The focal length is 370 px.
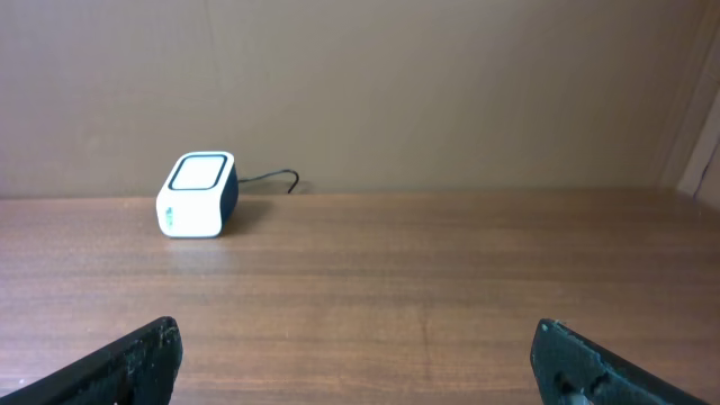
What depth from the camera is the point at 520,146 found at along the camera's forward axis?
23.72 inches

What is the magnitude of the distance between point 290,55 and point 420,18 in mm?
199

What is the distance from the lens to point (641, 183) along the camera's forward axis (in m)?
0.622

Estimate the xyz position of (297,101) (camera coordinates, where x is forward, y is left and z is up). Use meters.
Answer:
(0.581, 0.094, 0.158)

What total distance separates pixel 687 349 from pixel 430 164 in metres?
0.395

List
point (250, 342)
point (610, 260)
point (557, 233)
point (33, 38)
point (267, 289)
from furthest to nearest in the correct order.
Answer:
1. point (33, 38)
2. point (557, 233)
3. point (610, 260)
4. point (267, 289)
5. point (250, 342)

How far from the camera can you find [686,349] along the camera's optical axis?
1.021ft

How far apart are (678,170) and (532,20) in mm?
367

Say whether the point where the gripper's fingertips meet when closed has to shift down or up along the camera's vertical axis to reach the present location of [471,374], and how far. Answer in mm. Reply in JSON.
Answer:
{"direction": "down", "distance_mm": 105}

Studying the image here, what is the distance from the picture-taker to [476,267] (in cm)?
42.7

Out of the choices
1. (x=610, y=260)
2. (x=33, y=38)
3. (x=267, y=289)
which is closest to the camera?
(x=267, y=289)

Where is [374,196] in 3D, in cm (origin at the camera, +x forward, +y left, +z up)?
(61.5, -2.9, 0.8)

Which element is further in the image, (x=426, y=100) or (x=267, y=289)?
(x=426, y=100)

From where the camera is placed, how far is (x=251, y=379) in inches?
11.62

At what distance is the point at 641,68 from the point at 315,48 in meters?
0.494

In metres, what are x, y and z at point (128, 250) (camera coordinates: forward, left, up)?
(0.482, 0.303, -0.065)

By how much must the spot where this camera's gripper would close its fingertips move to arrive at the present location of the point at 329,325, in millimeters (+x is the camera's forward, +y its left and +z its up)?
(253, 26, -84)

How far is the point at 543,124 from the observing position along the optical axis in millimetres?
586

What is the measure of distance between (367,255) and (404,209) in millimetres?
139

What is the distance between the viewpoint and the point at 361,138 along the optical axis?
604 millimetres

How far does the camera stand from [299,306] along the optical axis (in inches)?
14.72

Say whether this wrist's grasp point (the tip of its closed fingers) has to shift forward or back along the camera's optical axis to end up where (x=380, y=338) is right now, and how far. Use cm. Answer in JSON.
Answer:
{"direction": "forward", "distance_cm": 23.7}

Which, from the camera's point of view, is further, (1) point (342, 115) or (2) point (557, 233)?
(1) point (342, 115)

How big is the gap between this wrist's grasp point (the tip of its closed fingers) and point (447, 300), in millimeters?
303

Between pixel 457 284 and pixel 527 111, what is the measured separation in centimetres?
33.5

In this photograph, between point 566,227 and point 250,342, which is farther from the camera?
point 566,227

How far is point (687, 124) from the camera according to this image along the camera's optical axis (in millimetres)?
579
